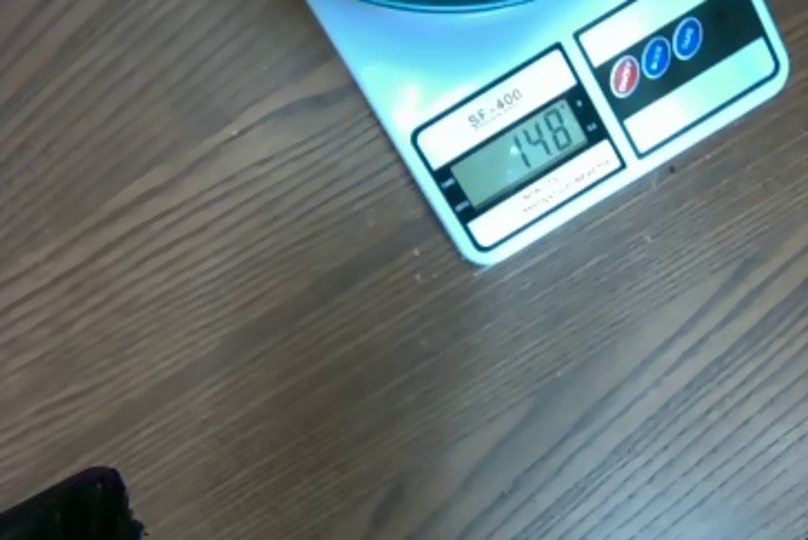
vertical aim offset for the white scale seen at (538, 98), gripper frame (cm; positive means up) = 0.3
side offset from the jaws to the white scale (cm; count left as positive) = -1.9
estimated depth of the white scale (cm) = 28.0
